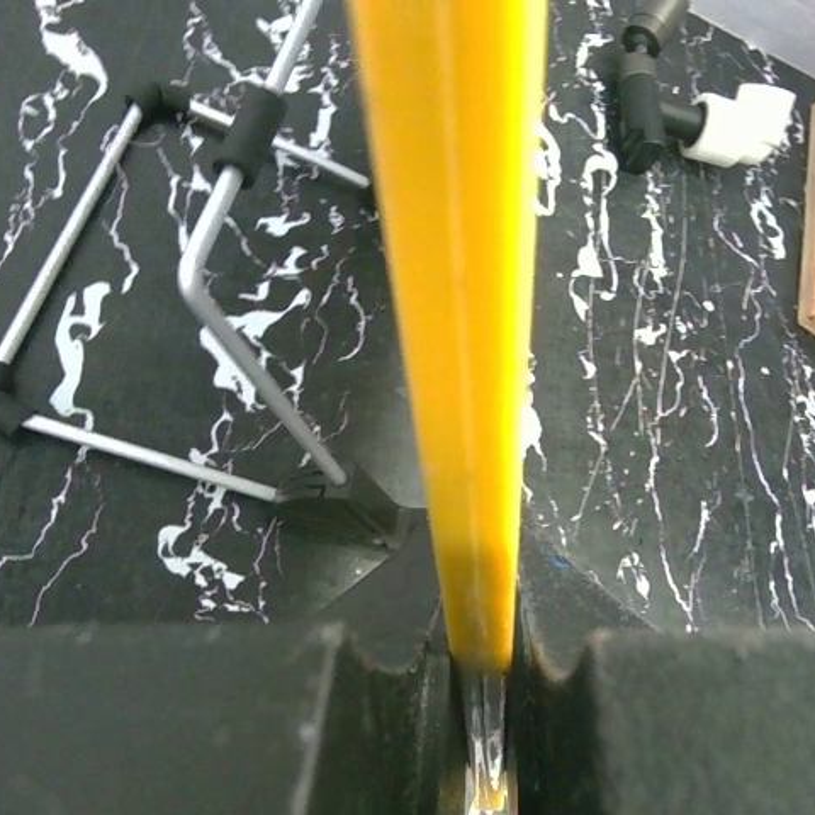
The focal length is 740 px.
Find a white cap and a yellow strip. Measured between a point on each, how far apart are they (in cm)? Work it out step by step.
White cap: at (744, 123), depth ≈ 43.2 cm
Yellow strip: at (450, 51), depth ≈ 3.6 cm
Difference in the image plane ≈ 21.5 cm
Depth difference = 43.2 − 3.6 = 39.6 cm
Total distance = √(difference in the image plane² + depth difference²) = √(21.5² + 39.6²) = 45.1 cm
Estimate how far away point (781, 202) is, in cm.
48.9
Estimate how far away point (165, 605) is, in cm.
23.5
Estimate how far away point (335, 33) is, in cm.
35.8
